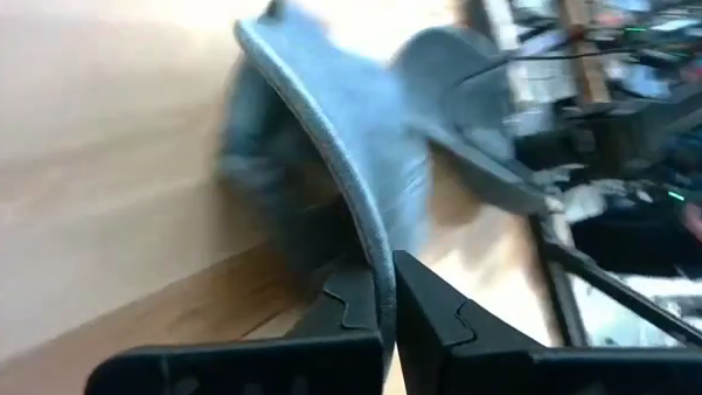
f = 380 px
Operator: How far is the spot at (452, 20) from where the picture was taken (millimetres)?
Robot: 492 mm
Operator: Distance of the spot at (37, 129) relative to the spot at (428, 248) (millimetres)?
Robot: 287 mm
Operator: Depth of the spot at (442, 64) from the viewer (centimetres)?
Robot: 39.0 cm
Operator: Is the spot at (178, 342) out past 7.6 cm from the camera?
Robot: yes
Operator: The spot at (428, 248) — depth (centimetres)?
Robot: 34.9 cm
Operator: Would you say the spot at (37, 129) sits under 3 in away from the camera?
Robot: no
